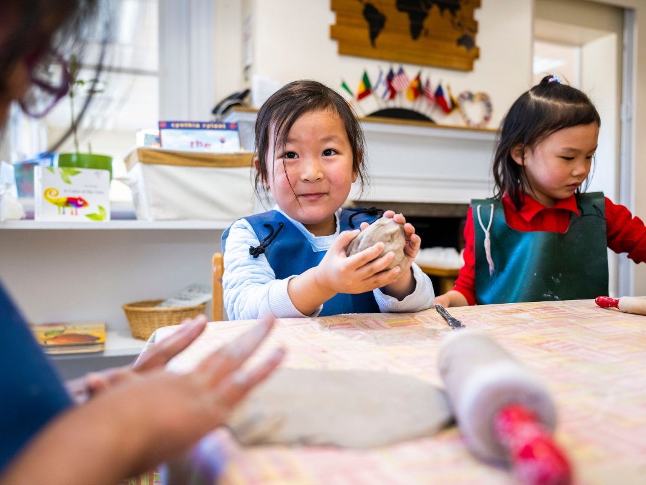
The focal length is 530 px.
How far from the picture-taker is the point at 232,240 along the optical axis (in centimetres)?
104

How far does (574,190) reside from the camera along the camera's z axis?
4.43ft

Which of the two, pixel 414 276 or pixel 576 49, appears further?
pixel 576 49

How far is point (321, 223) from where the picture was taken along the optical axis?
1142mm

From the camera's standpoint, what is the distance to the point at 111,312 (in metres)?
2.10

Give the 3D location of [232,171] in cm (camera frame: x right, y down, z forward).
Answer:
(-32, -25, 188)

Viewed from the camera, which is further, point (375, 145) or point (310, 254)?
point (375, 145)

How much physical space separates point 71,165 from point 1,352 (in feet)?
5.39

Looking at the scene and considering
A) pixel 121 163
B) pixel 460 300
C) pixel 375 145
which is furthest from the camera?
pixel 121 163

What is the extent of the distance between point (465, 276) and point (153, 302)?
1260mm

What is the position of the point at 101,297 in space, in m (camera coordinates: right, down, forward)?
(-0.87, 0.22, 2.07)

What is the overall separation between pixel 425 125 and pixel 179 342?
7.24 feet

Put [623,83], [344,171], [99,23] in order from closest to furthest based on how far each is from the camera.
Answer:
1. [99,23]
2. [344,171]
3. [623,83]

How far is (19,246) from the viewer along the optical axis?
6.42 ft

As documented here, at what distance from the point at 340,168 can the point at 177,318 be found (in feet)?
3.53

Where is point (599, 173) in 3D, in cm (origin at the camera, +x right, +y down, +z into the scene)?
(192, -48, 369)

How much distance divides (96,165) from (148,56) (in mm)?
806

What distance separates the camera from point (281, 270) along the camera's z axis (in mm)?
1068

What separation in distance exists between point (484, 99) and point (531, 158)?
5.09 ft

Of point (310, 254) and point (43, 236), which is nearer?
point (310, 254)

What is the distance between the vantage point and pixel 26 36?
35 centimetres

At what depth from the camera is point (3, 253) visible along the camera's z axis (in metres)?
1.95

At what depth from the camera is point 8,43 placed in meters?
0.35
